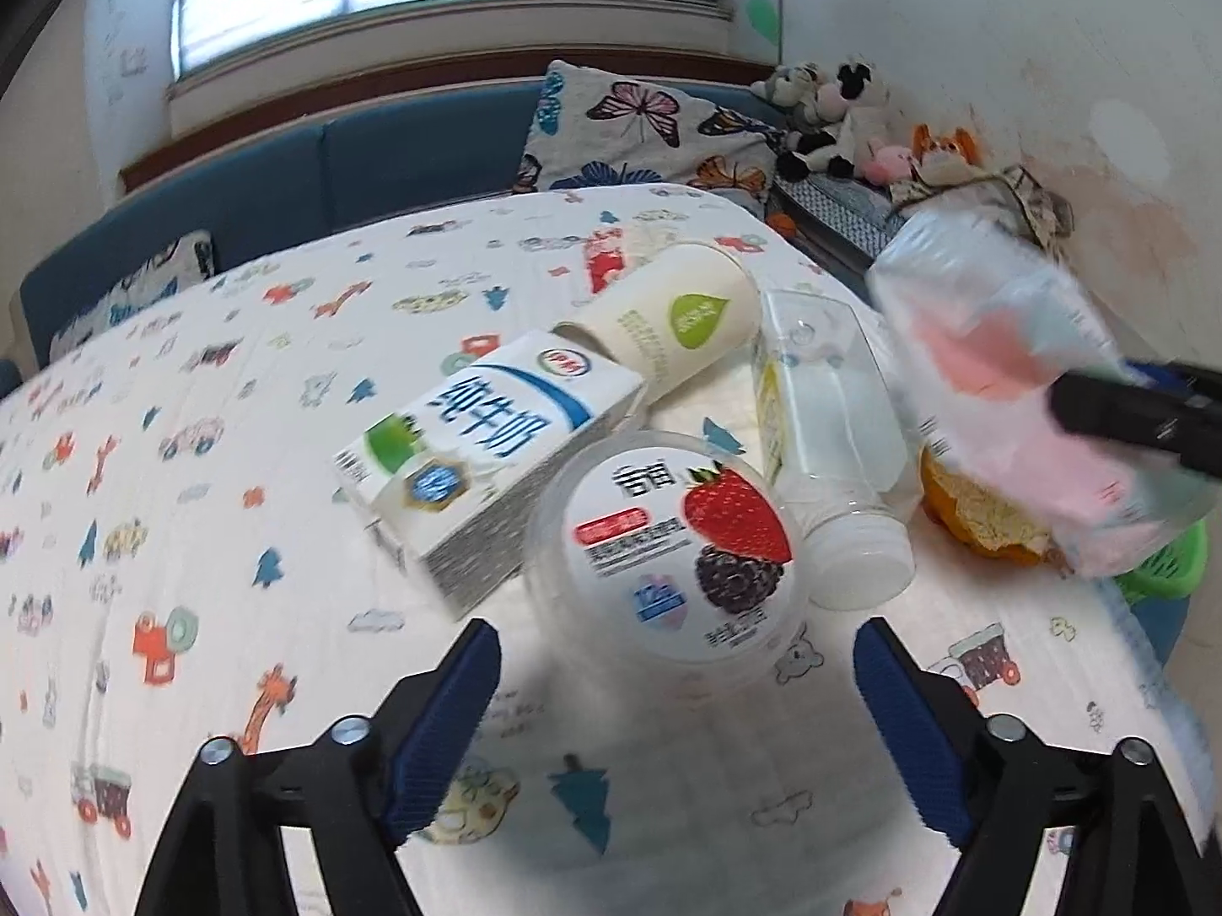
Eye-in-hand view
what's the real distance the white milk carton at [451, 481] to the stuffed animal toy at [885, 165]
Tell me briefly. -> 1.213 metres or so.
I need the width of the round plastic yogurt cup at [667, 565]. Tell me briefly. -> The round plastic yogurt cup at [667, 565]: about 0.082 metres.
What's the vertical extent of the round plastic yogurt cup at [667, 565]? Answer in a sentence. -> I'd say 0.046 metres.
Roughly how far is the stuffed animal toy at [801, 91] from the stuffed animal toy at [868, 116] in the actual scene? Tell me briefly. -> Close to 0.198 metres.
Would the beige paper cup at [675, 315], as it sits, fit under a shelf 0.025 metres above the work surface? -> Nope
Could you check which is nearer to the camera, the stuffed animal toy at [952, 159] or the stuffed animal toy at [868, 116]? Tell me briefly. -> The stuffed animal toy at [952, 159], it seems.
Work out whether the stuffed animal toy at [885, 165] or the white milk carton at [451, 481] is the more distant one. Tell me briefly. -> Looks like the stuffed animal toy.
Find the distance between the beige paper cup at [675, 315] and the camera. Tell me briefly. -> Close to 0.211 metres.
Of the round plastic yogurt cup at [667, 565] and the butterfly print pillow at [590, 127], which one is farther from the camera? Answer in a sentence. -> That would be the butterfly print pillow.
